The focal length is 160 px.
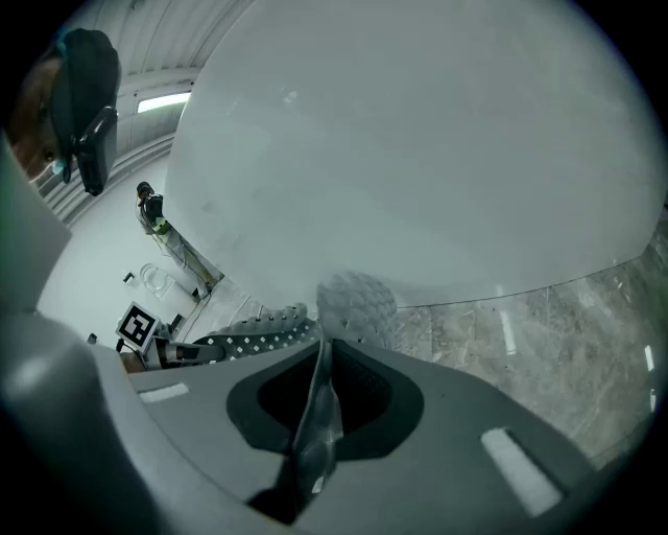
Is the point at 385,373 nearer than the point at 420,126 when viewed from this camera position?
Yes

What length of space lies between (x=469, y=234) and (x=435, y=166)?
111 mm

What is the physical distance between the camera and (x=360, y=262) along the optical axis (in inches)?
11.29

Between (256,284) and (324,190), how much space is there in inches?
16.93

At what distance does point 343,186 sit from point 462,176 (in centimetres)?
14.5

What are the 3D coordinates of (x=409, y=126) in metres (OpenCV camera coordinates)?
(0.077, -0.139, 0.121)

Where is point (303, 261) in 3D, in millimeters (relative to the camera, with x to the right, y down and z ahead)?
(-65, -6, 332)

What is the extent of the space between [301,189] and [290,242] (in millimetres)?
116

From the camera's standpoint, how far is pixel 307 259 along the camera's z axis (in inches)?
12.72

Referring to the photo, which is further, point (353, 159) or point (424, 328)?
point (424, 328)

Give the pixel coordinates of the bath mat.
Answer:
(318,413)

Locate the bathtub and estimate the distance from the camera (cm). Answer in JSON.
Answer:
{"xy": [438, 158], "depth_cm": 13.3}

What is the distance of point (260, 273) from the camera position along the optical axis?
1.421ft

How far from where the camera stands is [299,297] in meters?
0.468

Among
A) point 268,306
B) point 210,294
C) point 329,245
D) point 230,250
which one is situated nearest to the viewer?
point 329,245

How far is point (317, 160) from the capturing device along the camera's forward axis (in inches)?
6.87

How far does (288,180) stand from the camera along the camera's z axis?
0.669ft

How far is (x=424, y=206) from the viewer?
17.9 cm

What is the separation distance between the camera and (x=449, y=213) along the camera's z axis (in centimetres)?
17.3
